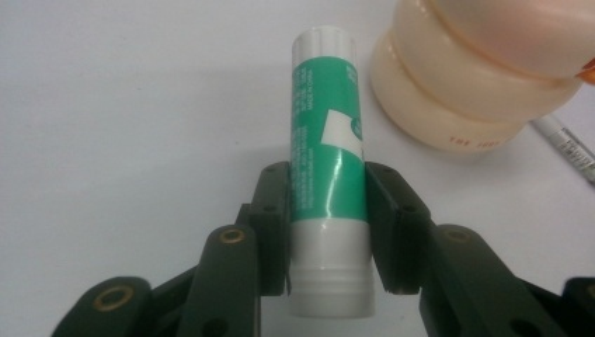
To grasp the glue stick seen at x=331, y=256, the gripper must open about 0.8 inches.
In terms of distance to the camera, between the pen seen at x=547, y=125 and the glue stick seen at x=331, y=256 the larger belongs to the pen.
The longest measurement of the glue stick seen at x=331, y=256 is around 3.4 inches.
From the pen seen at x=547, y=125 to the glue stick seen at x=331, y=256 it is 8.6 inches.
